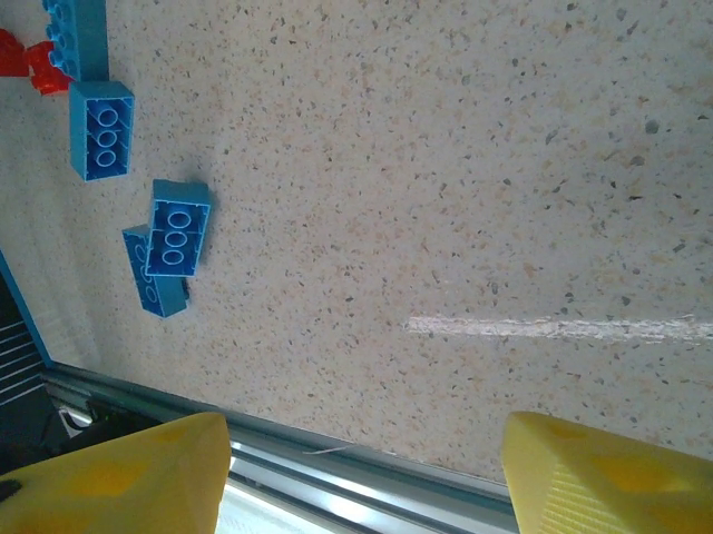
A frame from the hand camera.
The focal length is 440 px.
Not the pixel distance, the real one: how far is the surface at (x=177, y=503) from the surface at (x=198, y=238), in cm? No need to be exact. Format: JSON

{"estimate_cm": 23}

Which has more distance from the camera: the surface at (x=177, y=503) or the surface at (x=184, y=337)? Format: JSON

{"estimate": "surface at (x=184, y=337)"}

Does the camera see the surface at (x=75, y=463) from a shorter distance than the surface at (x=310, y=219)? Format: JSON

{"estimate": true}

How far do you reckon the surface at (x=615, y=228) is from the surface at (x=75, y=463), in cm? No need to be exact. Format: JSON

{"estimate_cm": 16}

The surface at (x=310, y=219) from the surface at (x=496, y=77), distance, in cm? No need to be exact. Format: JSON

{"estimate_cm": 11}

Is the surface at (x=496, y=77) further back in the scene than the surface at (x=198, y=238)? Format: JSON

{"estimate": false}

